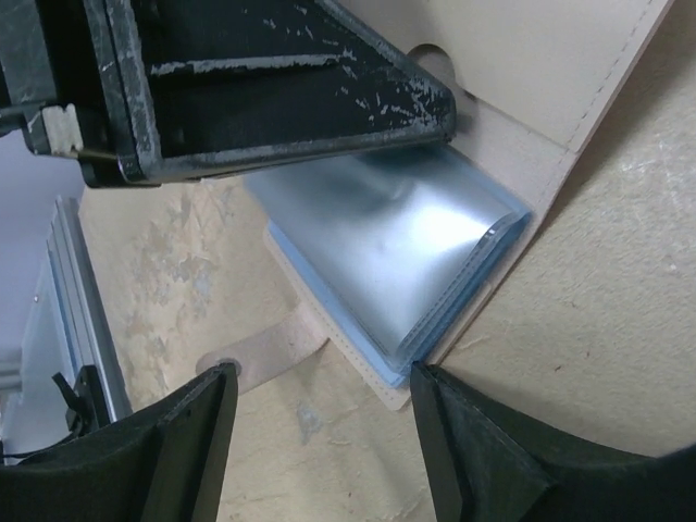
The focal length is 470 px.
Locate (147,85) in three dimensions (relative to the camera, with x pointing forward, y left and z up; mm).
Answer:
(104, 45, 39)

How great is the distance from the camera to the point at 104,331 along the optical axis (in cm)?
41.4

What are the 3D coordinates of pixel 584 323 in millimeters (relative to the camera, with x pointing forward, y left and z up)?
(122, -60, -16)

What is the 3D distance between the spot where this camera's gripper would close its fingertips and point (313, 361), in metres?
0.053

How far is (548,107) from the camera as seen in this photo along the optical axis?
128 millimetres

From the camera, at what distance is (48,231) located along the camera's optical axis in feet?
1.697

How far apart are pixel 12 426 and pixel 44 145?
0.788 m

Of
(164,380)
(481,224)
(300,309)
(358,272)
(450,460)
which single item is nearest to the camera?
(450,460)

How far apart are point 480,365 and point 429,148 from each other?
0.069 m

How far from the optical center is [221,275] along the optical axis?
0.254m

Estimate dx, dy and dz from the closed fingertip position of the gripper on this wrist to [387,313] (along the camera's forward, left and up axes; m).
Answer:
(0.012, -0.021, 0.020)

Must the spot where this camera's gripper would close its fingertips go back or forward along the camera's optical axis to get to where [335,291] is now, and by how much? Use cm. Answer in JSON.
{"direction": "forward", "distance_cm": 3.2}

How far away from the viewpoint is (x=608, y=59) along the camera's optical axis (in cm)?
11.8

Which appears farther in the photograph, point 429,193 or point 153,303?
point 153,303

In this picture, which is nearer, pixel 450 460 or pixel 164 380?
pixel 450 460

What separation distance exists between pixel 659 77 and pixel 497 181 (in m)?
0.045

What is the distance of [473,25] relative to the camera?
143 millimetres

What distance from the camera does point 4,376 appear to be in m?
0.629

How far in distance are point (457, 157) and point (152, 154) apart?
0.089 m

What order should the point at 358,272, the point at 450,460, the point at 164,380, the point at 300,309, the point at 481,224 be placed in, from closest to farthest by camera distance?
1. the point at 450,460
2. the point at 481,224
3. the point at 358,272
4. the point at 300,309
5. the point at 164,380

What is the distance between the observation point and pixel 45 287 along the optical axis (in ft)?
1.763

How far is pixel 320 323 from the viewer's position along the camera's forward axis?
19.1 cm

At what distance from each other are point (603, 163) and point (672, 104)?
18mm

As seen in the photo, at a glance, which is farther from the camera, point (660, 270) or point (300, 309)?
point (300, 309)

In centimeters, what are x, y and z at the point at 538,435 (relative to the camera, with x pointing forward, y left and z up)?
(8.2, -3.3, -3.0)

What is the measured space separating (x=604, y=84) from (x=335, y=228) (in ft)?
0.303

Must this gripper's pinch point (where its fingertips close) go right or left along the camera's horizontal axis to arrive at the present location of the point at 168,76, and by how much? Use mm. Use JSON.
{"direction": "left", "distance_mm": 35}
